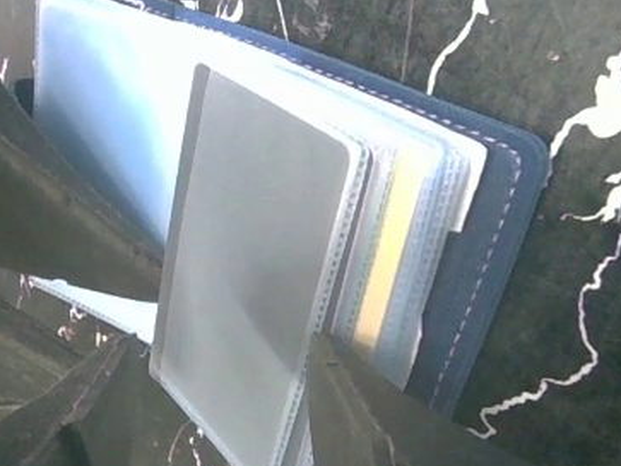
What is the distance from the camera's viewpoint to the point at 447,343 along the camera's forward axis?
0.14 metres

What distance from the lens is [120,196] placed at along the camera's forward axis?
20.0cm

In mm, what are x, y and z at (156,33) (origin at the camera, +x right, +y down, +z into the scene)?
(-38, -48, 179)

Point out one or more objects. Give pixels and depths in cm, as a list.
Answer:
- card holder [498, 185]: 13.0 cm
- dull pale card [250, 254]: 16.2 cm

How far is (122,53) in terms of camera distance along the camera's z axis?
18.6cm

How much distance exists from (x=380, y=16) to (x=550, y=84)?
0.123 feet

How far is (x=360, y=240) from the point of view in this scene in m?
0.14

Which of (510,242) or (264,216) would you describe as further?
(264,216)

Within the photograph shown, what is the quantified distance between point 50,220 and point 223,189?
2.22 inches

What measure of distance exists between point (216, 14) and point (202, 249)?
57 millimetres

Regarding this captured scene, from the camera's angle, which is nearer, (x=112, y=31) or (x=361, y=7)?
(x=361, y=7)

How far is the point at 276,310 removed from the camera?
159 mm

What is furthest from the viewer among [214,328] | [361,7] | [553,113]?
[214,328]

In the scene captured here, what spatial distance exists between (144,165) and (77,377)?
0.297 feet

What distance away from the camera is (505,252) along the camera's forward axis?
0.440ft

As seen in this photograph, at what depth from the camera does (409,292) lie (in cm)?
14.1

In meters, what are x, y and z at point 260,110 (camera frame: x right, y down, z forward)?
(-0.011, -0.025, 0.153)

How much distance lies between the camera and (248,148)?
15.7 cm
